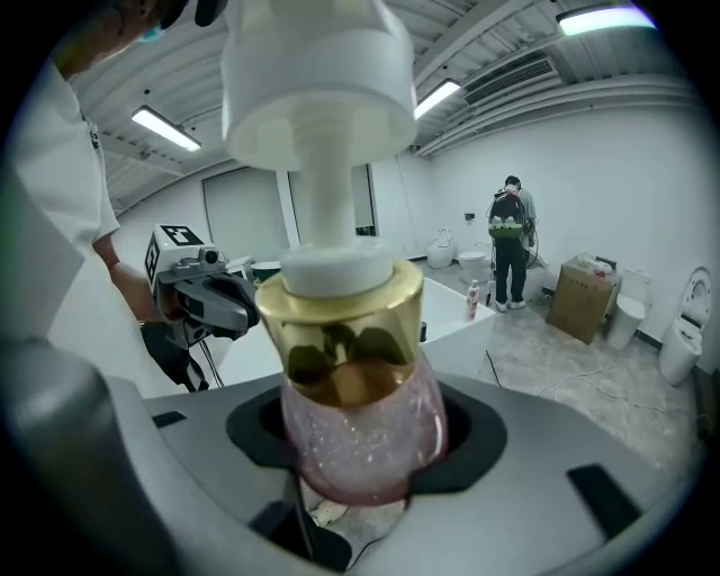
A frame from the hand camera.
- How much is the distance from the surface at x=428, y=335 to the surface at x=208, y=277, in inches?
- approximately 30.0 in
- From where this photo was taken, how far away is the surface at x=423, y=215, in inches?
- approximately 136.2 in
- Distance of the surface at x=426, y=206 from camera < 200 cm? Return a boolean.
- false
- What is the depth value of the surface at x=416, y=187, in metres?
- approximately 3.236 m
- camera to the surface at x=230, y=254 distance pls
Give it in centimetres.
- approximately 279.5 cm
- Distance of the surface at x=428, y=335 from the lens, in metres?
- approximately 0.715 m
